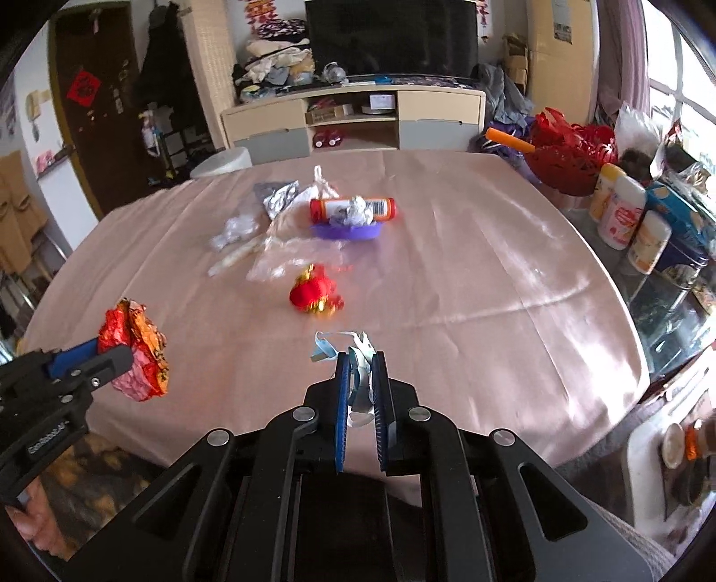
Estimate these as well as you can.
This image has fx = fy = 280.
[request] The purple tray and the orange-capped tube: which is further from the camera?
A. the orange-capped tube B. the purple tray
[reply] A. the orange-capped tube
[request] Is the breadth of the red ornament smaller than 1.8 cm?
A. Yes B. No
[reply] B. No
[request] Which is nearer in depth, the cream media cabinet or the wide bench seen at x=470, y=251?
A. the wide bench B. the cream media cabinet
[reply] A. the wide bench
